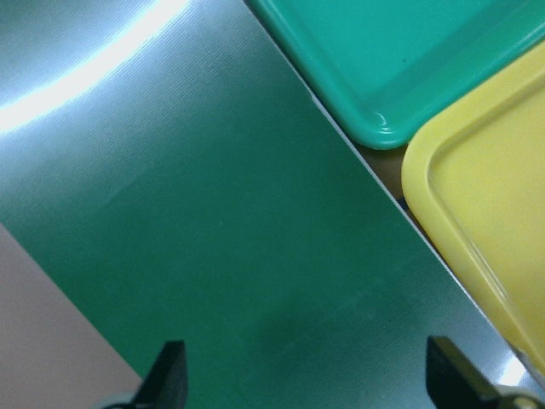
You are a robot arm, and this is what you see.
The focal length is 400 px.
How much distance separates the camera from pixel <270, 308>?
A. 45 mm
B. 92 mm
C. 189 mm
C.

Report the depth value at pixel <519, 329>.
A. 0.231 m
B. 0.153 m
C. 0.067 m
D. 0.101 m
A.

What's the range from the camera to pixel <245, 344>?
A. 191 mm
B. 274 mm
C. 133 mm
A.

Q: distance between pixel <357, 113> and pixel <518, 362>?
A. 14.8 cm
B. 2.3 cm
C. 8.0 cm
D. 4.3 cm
A.

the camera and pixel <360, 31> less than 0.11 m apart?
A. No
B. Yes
A.

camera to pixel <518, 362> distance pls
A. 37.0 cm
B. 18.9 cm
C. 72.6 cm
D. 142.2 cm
B.

